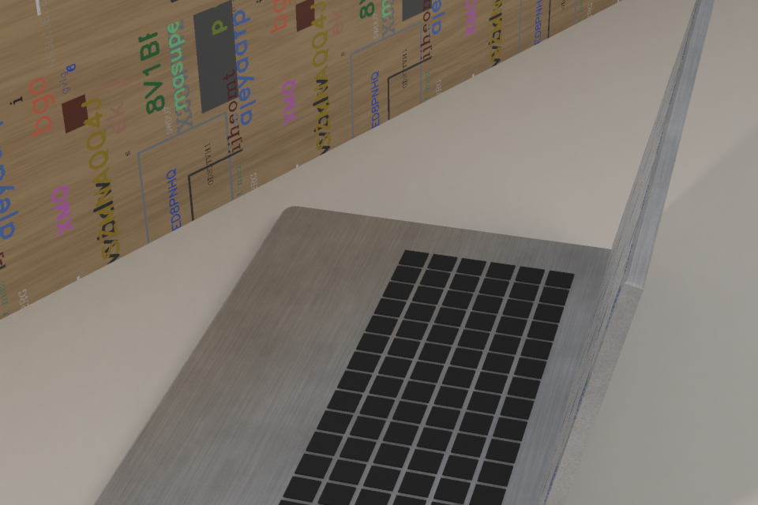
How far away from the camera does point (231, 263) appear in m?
0.999

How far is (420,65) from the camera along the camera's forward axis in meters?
1.168

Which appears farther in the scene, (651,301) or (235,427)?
(651,301)

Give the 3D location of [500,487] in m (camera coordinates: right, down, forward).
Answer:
(0.064, 0.123, 0.795)

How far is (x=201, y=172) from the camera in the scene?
1034 mm

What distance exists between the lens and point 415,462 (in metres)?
0.810

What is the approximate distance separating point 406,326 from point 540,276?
10.0 centimetres

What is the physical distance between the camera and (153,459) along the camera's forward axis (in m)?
0.817

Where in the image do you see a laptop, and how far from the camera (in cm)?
(407, 357), 89.0 cm

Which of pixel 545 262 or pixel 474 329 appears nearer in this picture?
pixel 474 329

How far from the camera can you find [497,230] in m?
1.029

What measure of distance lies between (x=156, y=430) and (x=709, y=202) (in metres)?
0.435

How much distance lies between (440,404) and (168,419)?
0.152 meters

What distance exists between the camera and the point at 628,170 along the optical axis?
1.094 meters

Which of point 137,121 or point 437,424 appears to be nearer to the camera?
point 437,424

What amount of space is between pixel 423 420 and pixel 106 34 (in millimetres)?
309

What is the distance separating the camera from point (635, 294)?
23.45 inches

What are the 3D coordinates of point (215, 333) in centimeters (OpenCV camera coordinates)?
(-9.9, 4.9, 91.4)
